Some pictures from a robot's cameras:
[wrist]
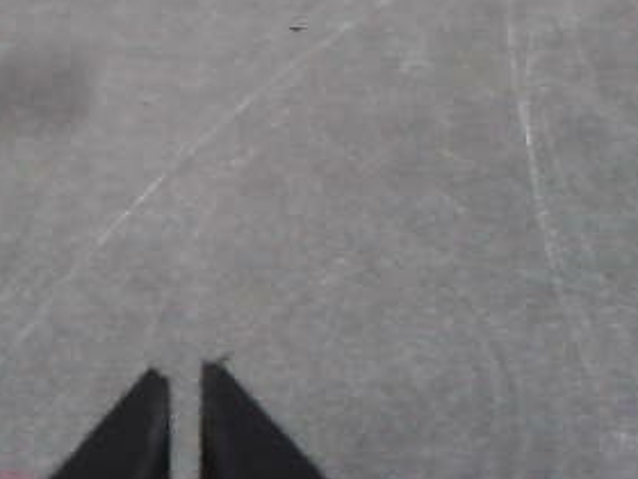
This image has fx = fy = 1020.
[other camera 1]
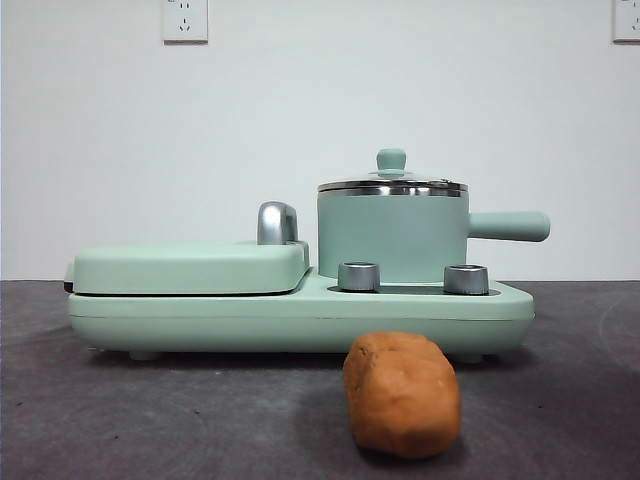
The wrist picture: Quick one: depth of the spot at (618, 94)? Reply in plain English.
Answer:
Somewhere near 423 mm.
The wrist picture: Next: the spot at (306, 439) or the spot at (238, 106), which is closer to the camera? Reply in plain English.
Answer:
Going with the spot at (306, 439).
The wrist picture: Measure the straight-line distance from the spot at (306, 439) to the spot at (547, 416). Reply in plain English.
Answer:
Straight line: 64 mm.
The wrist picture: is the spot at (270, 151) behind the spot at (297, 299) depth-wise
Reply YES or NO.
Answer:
YES
